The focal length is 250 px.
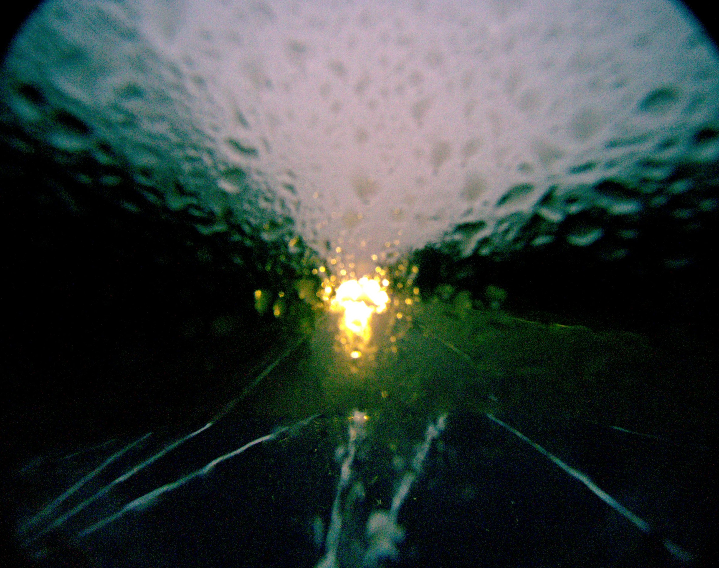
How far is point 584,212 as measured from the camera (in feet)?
47.8

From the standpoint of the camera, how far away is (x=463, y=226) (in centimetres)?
2809

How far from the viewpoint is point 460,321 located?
10.7 m

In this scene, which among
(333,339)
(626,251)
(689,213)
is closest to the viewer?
(333,339)

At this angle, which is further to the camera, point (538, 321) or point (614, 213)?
point (614, 213)

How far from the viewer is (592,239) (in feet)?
35.6

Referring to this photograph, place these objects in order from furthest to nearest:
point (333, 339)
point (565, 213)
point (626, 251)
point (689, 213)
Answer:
point (565, 213) → point (626, 251) → point (689, 213) → point (333, 339)

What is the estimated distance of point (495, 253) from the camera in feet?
70.5

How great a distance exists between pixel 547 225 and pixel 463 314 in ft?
29.2

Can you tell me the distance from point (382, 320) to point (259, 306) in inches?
357

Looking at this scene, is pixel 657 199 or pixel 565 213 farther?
pixel 565 213

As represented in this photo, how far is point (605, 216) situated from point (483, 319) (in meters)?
7.52

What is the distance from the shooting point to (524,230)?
1648cm

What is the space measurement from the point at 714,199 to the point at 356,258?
41.8ft

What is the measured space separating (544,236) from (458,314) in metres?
7.91

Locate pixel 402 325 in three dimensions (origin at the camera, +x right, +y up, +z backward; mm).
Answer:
(1696, -1566, -10209)

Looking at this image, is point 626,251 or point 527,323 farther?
point 626,251

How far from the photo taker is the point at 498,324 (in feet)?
31.6

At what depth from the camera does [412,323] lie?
10.6 meters

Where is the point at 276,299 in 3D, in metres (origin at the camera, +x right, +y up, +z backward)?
(-6.89, -0.99, -20.50)

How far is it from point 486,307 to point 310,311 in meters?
11.5

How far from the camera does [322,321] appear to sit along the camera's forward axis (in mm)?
11750

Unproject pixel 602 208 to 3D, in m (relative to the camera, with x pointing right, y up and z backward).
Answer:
(11.92, 3.86, -12.45)
